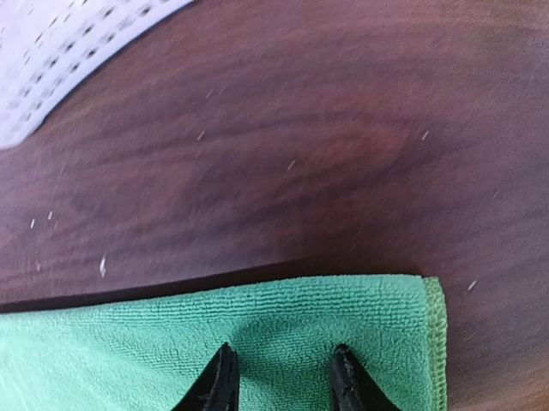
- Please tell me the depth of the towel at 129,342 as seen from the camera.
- ~10.6 cm
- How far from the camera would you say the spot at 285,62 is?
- ~9.8 cm
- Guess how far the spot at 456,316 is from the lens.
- ~8.6 cm
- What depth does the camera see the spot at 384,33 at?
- ~9.0 cm
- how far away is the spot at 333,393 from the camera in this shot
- ~8.4 cm
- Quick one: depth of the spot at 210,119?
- ~10.4 cm
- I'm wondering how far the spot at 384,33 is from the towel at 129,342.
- ~16.3 cm
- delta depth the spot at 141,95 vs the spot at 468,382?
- ~2.8 cm
